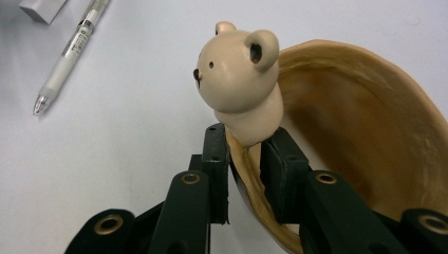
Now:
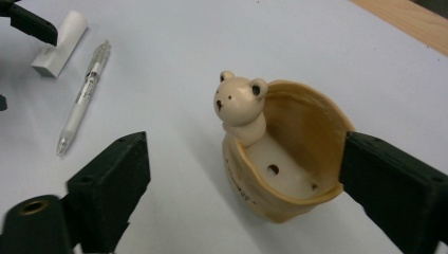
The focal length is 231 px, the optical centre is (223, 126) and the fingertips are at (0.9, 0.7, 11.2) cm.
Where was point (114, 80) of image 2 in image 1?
[111, 33]
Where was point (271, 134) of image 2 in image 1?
[298, 127]
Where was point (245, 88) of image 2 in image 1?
[239, 48]
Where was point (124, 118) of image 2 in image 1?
[114, 79]
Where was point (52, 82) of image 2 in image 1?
[44, 28]
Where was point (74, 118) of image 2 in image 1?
[58, 74]
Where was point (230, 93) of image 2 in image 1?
[213, 58]
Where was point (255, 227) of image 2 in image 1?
[252, 239]
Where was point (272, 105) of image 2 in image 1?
[303, 81]
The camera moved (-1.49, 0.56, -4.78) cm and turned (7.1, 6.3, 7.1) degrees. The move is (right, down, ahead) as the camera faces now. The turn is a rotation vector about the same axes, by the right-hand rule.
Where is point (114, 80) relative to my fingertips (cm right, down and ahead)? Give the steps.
Same point in image 1: (111, 33)
Lens distortion: small
Corrected for the turn = (111, 33) rotated by (-7.1, -6.3, -7.1) degrees = (73, 76)
Shift in x = 73 - 114 = -41 px
Pixels from centre = 73 - 223 = -150 px
Depth = (focal length * move right - pixels from centre * move ahead) / shift = (231 * (-1.49) - (-150) * (-4.78)) / (-41) = (-344.19 - 717) / (-41) = -1061.19 / (-41) = 25.9 cm
Right of the camera = (x - centre x) * depth / focal length = (114 - 223) * 25.9 / 231 = -12.2 cm
Down from the camera = (y - centre y) * depth / focal length = (80 - 126) * 25.9 / 231 = -5.2 cm
Offset = (right, down, depth) - fingertips = (-12.2, -5.2, 25.9) - (0.9, 0.7, 11.2) = (-13.1, -5.9, 14.7) cm
Is that point where the fingertips would close? no
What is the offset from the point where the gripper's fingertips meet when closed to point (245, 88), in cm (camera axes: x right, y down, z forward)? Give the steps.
Same point in image 1: (239, 48)
Lens distortion: small
Corrected for the turn = (239, 48) rotated by (-7.1, -6.3, -7.1) degrees = (206, 79)
Shift in x = 206 - 245 = -39 px
Pixels from centre = 206 - 223 = -17 px
Depth = (focal length * move right - pixels from centre * move ahead) / shift = (231 * (-1.49) - (-17) * (-4.78)) / (-39) = (-344.19 - 81.26) / (-39) = -425.45 / (-39) = 10.9 cm
Right of the camera = (x - centre x) * depth / focal length = (245 - 223) * 10.9 / 231 = 1.0 cm
Down from the camera = (y - centre y) * depth / focal length = (88 - 126) * 10.9 / 231 = -1.8 cm
Offset = (right, down, depth) - fingertips = (1.0, -1.8, 10.9) - (0.9, 0.7, 11.2) = (0.1, -2.5, -0.3) cm
Is that point where the fingertips would close? no
